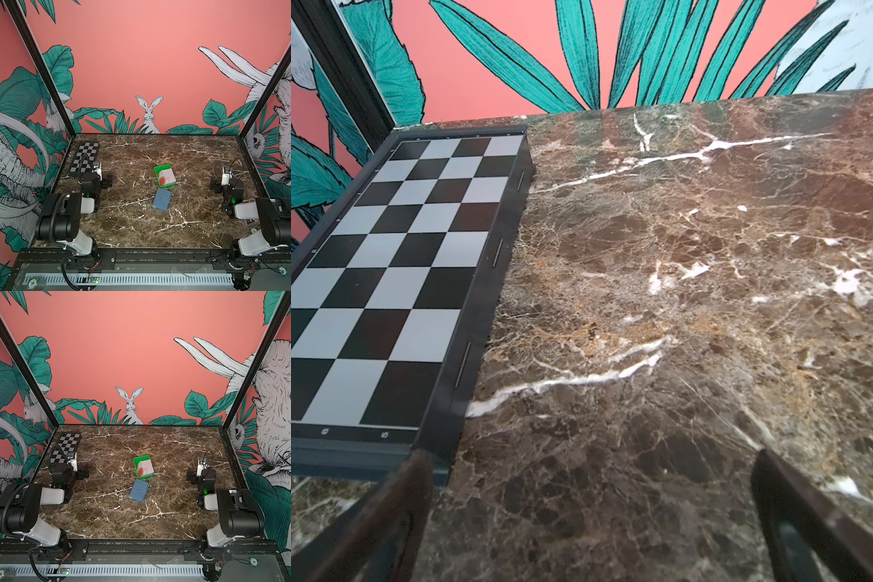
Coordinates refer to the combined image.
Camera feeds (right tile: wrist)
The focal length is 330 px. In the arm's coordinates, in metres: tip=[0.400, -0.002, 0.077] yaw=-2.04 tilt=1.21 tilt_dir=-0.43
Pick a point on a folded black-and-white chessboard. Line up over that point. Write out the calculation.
Folded black-and-white chessboard: at (358, 302)
Going straight down, the gripper lands at: (602, 509)
Error right in the image ≈ -0.128 m
Error up in the image ≈ 0.086 m
Image right, in the arm's axes = (cos(yaw), sin(yaw)) = (cos(-2.04), sin(-2.04)) = (-0.452, -0.892)
Image up, in the arm's axes = (-sin(yaw), cos(yaw)) = (0.892, -0.452)
Move = error right × image right + error up × image up = -0.128 × (-0.452, -0.892) + 0.086 × (0.892, -0.452) = (0.135, 0.075) m
Target = tip + move = (0.400, -0.002) + (0.135, 0.075) = (0.535, 0.073) m
Length of the move = √(0.135² + 0.075²) = 0.154 m
Lined up before moving (within 0.02 m)? 0.154 ≥ 0.02, so no
